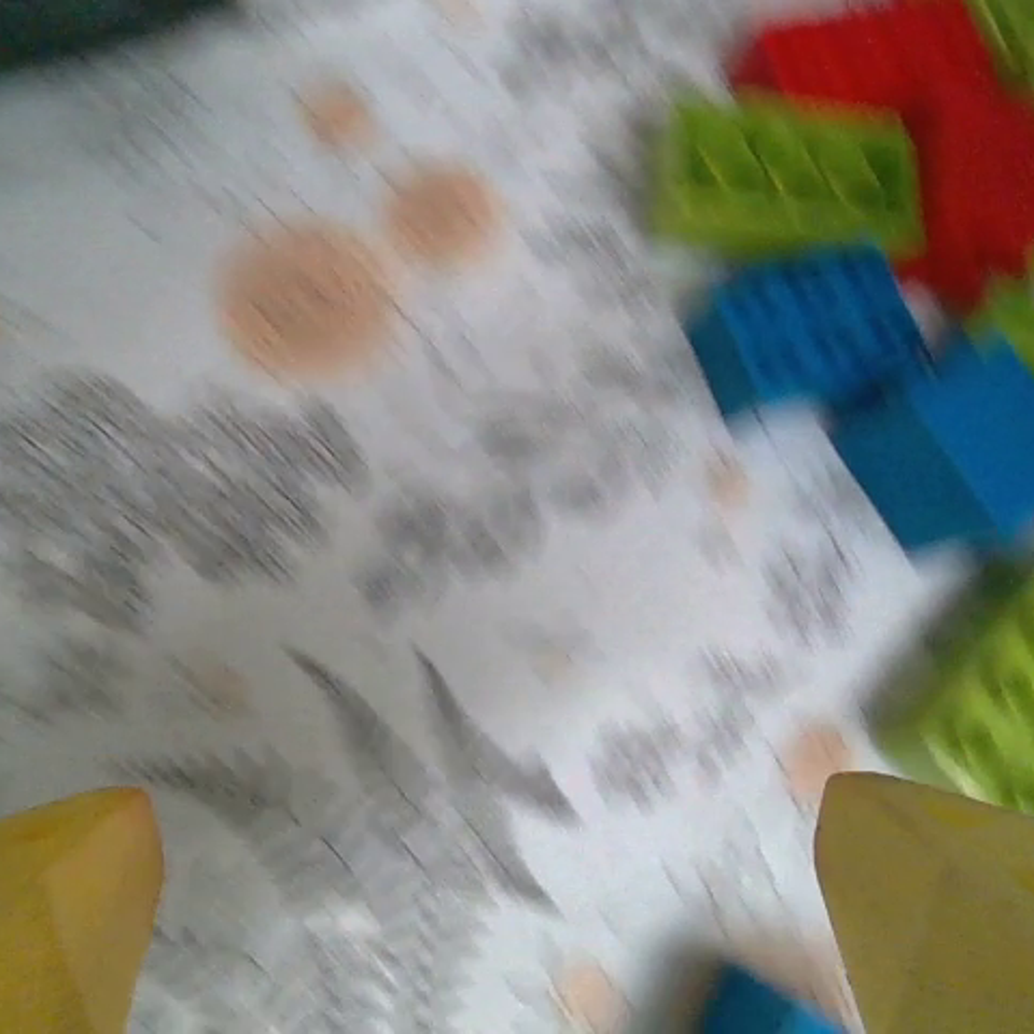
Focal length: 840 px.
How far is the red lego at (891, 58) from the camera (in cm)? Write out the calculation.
Actual size ≈ 7.1 cm
Edges: (733, 82), (987, 45)
Apparent size = √((987 − 733)² + (82 − 45)²) = 257 px
Depth = focal length × actual size ÷ apparent size = 840 × 7.1 ÷ 257 = 23.2 cm
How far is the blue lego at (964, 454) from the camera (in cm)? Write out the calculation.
Actual size ≈ 4.1 cm
Edges: (914, 380), (1021, 539)
Apparent size = √((1021 − 914)² + (539 − 380)²) = 192 px
Depth = focal length × actual size ÷ apparent size = 840 × 4.1 ÷ 192 = 17.9 cm
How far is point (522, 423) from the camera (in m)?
0.20
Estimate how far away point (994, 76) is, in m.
0.23
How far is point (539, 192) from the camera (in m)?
0.22
